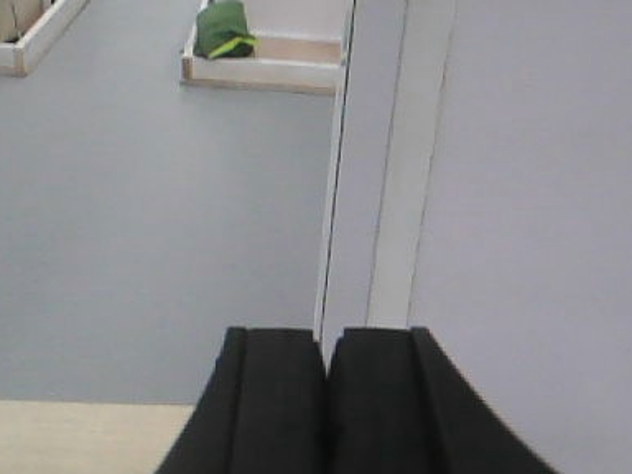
pixel x=46, y=468 distance to camera - 1.23 m
depth reading for pixel x=155, y=109 - 2.67 m
pixel x=547, y=155 range from camera - 0.52 m
pixel x=280, y=464 z-depth - 0.09 m
